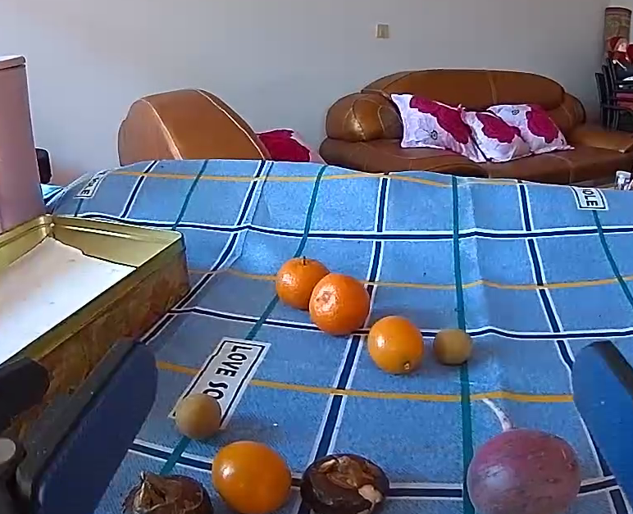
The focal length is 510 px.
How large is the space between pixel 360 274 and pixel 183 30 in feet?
7.971

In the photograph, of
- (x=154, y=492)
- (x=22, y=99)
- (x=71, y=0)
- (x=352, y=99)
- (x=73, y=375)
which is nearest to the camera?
(x=154, y=492)

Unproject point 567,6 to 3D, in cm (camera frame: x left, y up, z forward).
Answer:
(-208.8, 206.1, 344.8)

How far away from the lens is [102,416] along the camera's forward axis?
85 mm

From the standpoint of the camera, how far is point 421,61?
10.078 ft

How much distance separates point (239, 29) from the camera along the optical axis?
2.554m

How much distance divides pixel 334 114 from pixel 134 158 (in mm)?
1363

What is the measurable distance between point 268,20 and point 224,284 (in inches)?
99.85

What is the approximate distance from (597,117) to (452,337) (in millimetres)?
4412

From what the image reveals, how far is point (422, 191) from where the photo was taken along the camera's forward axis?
0.535 m

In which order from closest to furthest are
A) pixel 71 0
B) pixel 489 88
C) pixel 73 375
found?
pixel 73 375 < pixel 71 0 < pixel 489 88

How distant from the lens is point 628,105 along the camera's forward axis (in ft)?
10.634

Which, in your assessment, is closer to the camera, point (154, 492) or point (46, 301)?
point (154, 492)

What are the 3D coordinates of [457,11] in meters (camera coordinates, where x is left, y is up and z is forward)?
(-0.946, 1.670, 3.047)

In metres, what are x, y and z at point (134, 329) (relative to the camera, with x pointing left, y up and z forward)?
(0.140, -0.058, 0.369)

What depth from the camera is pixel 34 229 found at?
48.0 cm

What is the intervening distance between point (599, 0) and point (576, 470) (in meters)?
4.803

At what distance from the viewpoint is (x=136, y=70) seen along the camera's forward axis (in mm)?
2413

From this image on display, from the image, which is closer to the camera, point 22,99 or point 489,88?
point 22,99

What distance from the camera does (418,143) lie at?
2512 millimetres

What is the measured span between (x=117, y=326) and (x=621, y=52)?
171.48 inches

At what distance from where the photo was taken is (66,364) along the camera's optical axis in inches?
11.62

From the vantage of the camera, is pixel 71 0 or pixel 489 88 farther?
pixel 489 88
